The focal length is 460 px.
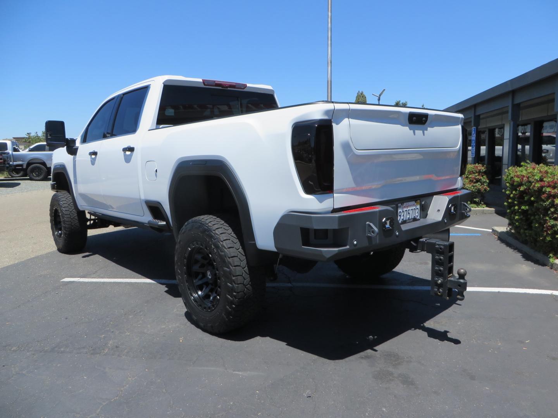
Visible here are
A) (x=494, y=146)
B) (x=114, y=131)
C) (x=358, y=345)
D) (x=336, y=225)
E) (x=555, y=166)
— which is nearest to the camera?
(x=336, y=225)

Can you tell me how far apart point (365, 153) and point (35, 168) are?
2440 cm

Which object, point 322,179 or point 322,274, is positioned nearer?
point 322,179

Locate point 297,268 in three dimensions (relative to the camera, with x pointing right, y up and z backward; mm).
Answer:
(149, -481, -3701)

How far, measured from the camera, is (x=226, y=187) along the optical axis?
4.04 metres

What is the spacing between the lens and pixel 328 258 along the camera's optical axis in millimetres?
2867

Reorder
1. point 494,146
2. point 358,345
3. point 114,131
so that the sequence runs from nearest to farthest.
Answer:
1. point 358,345
2. point 114,131
3. point 494,146

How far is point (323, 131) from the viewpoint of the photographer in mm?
2865

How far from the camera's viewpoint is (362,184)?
3109 mm

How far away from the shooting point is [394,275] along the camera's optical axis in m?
5.56

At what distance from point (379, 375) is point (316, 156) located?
1556mm

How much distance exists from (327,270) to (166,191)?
255 centimetres

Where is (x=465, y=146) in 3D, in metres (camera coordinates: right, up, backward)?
(1.69, 0.56, -4.15)

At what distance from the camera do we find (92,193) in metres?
5.77

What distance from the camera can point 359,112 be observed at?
3.02 meters

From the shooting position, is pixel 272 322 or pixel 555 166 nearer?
pixel 272 322

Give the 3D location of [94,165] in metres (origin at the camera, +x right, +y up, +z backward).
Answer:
(-2.25, 0.54, -5.59)

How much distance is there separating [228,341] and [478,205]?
9173 millimetres

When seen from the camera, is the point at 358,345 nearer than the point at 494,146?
Yes

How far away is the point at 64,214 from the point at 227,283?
4056 mm

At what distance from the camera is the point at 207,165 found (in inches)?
139

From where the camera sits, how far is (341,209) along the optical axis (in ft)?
9.90

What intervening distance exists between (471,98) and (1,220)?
1407 centimetres
